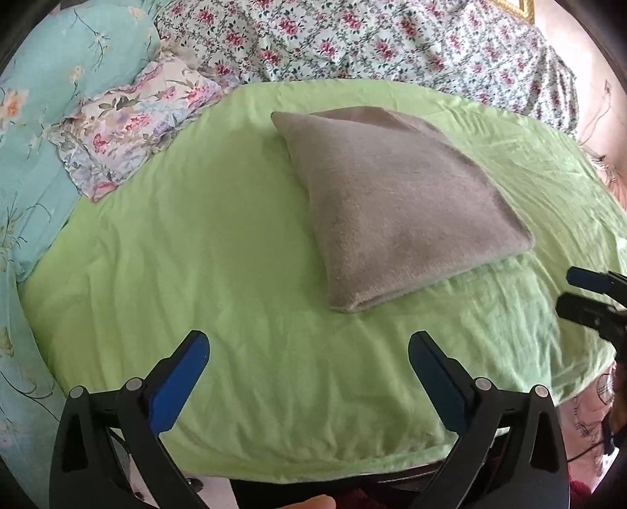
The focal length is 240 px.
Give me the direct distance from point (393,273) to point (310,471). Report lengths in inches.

6.4in

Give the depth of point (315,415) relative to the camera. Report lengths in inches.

5.9in

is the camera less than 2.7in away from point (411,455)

no

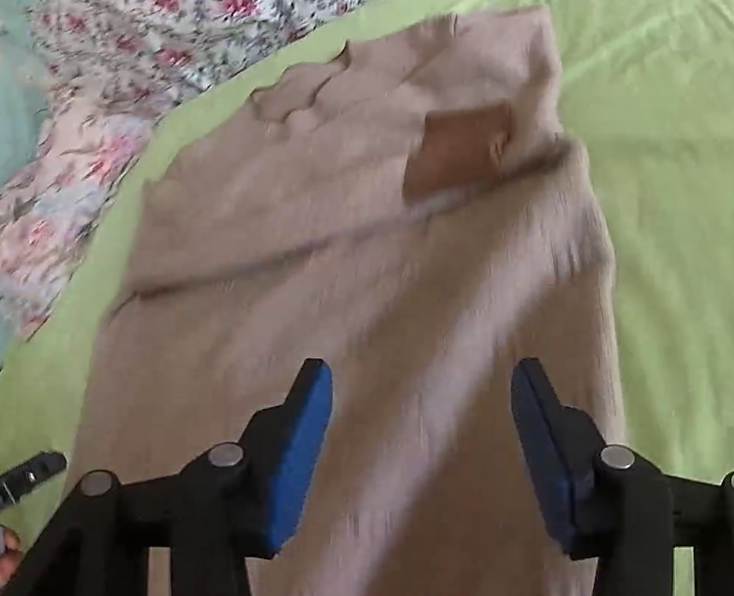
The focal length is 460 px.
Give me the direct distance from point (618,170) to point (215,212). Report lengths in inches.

12.9in

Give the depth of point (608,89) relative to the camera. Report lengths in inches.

9.6in

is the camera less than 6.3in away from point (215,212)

no

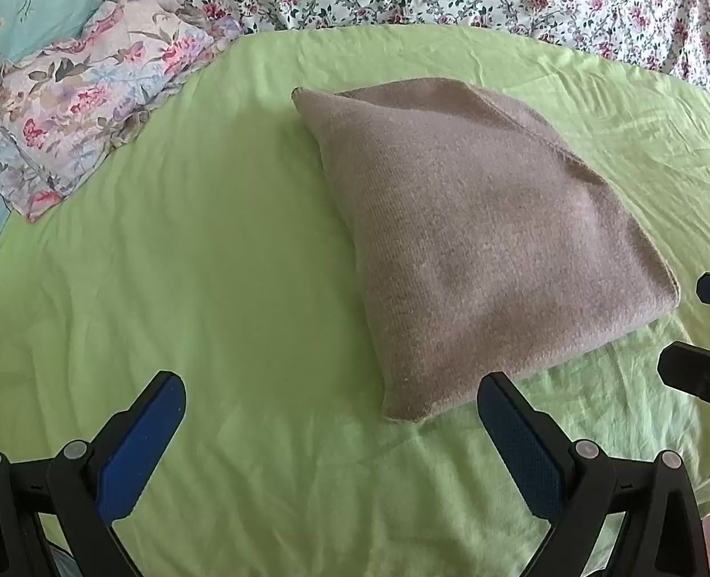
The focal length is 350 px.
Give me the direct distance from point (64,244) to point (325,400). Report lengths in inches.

12.6in

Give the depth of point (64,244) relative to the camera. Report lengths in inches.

11.0in

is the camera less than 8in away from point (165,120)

no

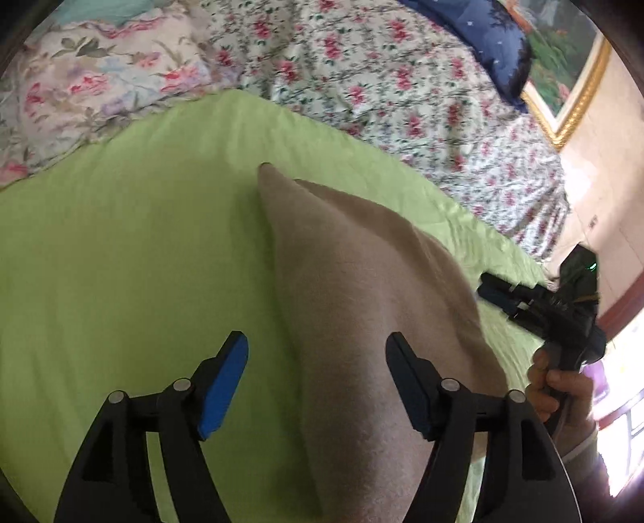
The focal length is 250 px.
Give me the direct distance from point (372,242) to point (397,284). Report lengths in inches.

1.8in

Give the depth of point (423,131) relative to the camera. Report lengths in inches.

17.8in

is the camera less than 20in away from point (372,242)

yes

